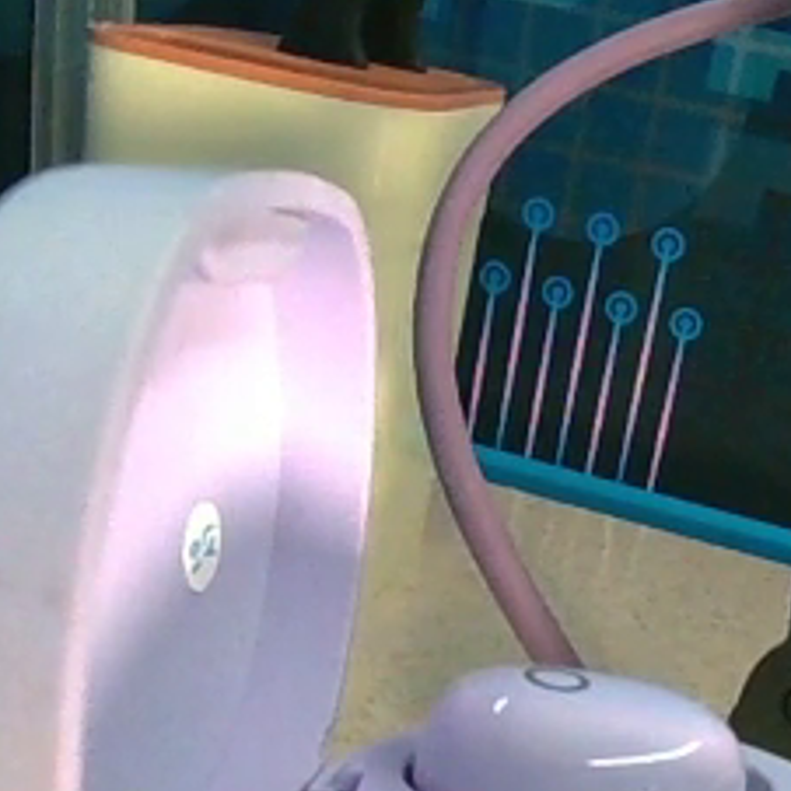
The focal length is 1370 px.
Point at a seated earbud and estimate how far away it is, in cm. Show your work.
Location: (547, 757)
Edge pixels: (414, 761), (743, 761)
Size in pixels = 743 − 414 = 329 px
True size ≈ 2.0 cm
Distance from the camera = focal length × true size ÷ size in pixels = 1370 × 2.0 ÷ 329 = 8.3 cm
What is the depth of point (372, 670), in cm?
51.2
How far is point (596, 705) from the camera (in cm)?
8.4
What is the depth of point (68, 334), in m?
0.06
